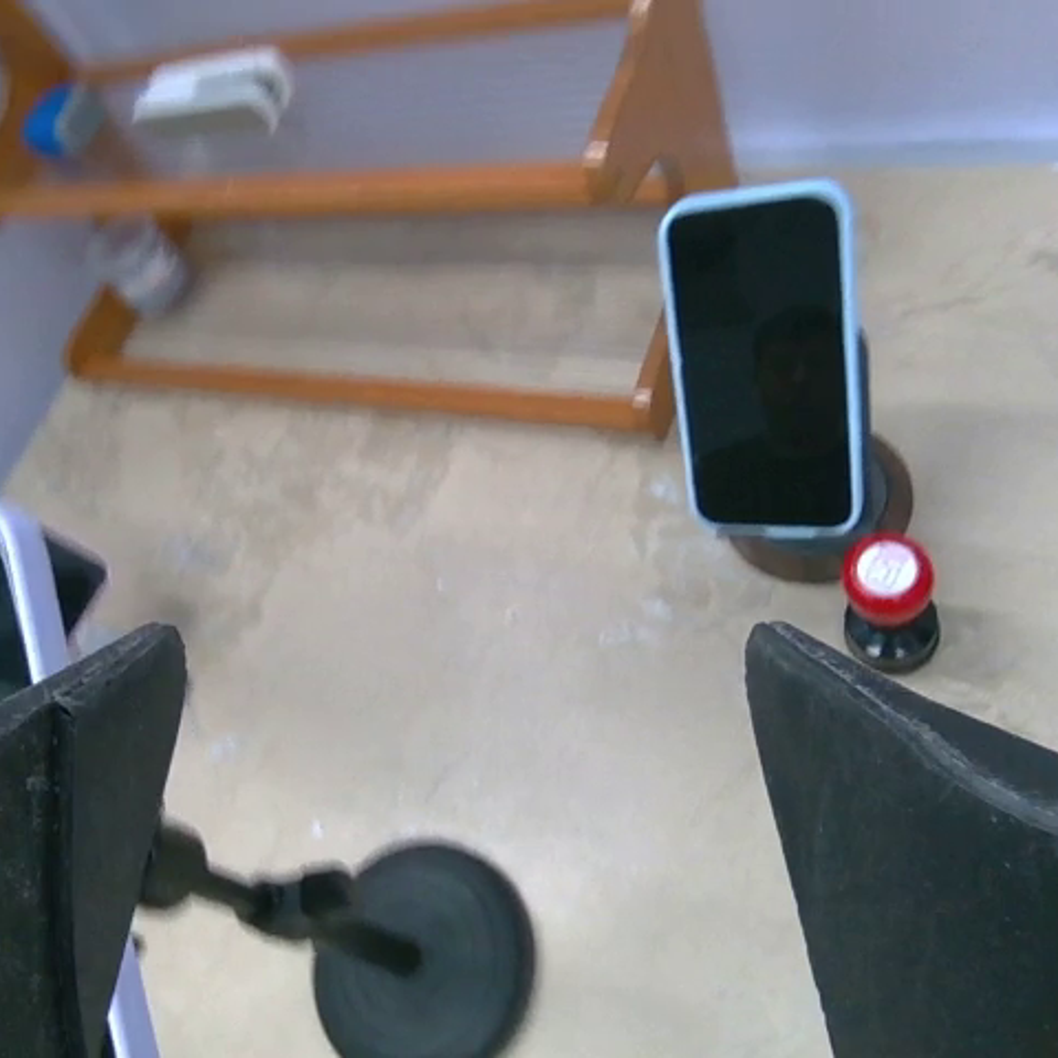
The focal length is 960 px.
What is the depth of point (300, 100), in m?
0.59
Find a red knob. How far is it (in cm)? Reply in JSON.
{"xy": [887, 563], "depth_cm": 38.6}
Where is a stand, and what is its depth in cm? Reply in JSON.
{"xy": [419, 931], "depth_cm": 45.1}
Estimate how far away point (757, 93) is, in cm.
59.4
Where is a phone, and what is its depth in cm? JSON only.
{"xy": [750, 241], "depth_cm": 38.1}
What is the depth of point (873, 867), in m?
0.10
